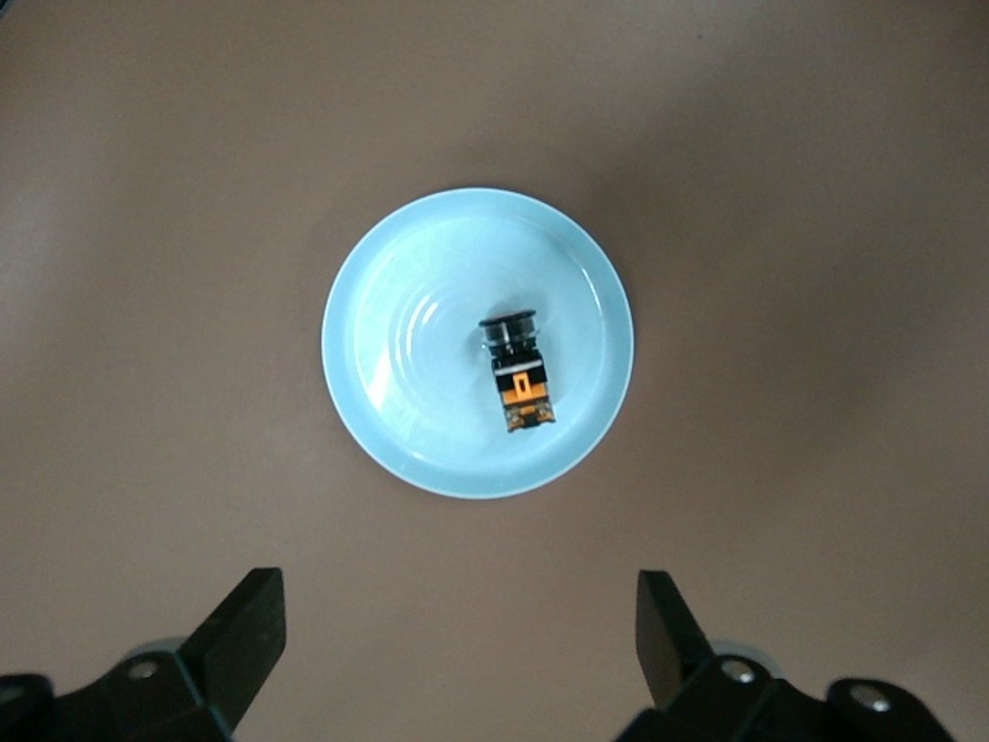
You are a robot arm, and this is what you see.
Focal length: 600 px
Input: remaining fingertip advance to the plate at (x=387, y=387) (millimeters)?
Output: Along the gripper's pointing direction, the plate at (x=387, y=387) lies ahead of the fingertips by 208 mm.
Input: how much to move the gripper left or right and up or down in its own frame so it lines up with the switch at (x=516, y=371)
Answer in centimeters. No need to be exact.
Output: Aligning the claw with the switch at (x=516, y=371) in the gripper frame takes 2 cm to the right and 5 cm up.
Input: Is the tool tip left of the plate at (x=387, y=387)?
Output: nope
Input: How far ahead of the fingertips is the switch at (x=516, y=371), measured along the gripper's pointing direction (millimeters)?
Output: Projected onto the approach axis, the distance from the fingertips to the switch at (x=516, y=371) comes to 181 mm.
